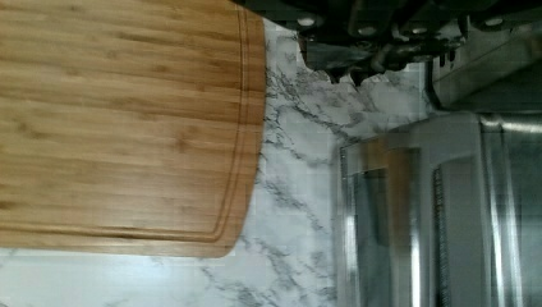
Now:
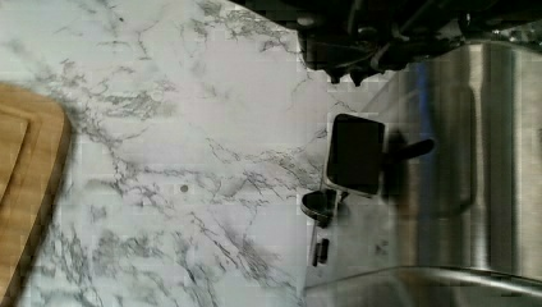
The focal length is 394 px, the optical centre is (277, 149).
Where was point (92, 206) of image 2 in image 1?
[285, 54]
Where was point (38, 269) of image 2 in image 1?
[268, 95]
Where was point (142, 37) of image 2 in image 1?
out of view
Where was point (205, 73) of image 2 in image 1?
out of view
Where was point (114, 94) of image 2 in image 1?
out of view
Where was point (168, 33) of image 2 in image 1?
out of view
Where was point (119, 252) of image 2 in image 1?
[310, 80]
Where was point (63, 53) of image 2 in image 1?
out of view
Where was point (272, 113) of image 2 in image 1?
out of view
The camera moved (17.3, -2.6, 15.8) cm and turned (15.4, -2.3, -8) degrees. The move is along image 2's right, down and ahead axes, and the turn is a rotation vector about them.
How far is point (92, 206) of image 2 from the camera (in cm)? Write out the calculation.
Match in image 1: (285, 54)
Lens distortion: small
Corrected for the turn = (285, 54) rotated by (-15.4, 2.3, 8) degrees = (306, 164)
Parallax in x = 306 − 92 = 214 px
Pixels from centre = 306 − 277 = 29 px
Depth = (focal length × move right − pixels from centre × move ahead) ÷ parallax = (394 × 17.3 − 29 × 15.8) ÷ 214 = (6816.2 − 458.2) ÷ 214 = 6358 ÷ 214 = 29.7 cm
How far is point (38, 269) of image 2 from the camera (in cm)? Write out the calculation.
Match in image 1: (268, 95)
Lens distortion: small
Corrected for the turn = (268, 95) rotated by (-15.4, 2.3, 8) degrees = (284, 202)
Parallax in x = 284 − 38 = 246 px
Pixels from centre = 284 − 277 = 7 px
Depth = (focal length × move right − pixels from centre × move ahead) ÷ parallax = (394 × 17.3 − 7 × 15.8) ÷ 246 = (6816.2 − 110.6) ÷ 246 = 6705.6 ÷ 246 = 27.3 cm
